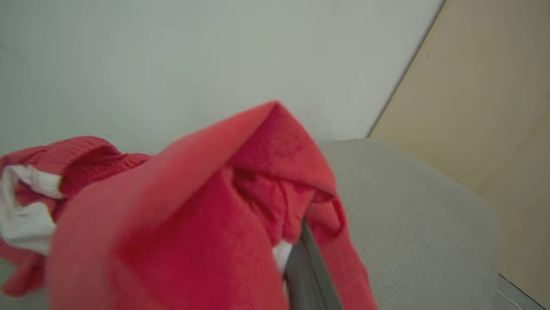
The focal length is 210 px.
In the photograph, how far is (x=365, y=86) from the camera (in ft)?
2.937

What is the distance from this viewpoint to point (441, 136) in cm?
74.9

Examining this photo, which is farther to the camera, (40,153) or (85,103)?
(85,103)

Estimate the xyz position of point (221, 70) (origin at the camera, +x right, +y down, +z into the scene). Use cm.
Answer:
(-13.8, -26.5, 54.1)

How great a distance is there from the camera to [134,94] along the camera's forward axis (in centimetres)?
47.1

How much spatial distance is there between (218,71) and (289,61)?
0.738 ft

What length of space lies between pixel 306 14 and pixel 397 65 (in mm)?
553

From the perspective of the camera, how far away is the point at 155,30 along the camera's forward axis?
420 mm

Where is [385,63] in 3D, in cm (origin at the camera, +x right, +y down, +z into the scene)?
(46.9, -46.0, 87.1)

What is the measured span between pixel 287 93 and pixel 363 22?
0.344 metres

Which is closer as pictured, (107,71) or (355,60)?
(107,71)

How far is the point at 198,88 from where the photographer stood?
0.540m

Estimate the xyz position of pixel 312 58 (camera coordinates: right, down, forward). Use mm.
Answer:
(120, -363, 661)

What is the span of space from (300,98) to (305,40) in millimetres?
181

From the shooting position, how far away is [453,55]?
665 millimetres

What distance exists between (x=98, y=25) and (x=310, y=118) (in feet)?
2.175

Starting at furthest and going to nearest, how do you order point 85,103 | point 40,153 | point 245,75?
point 245,75
point 85,103
point 40,153

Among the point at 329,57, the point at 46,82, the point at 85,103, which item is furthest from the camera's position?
the point at 329,57

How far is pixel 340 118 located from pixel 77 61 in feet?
2.904

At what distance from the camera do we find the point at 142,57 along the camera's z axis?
0.436 meters

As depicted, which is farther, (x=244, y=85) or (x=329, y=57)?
(x=329, y=57)

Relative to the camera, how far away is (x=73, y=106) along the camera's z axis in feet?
1.382

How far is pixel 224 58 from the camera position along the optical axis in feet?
1.731
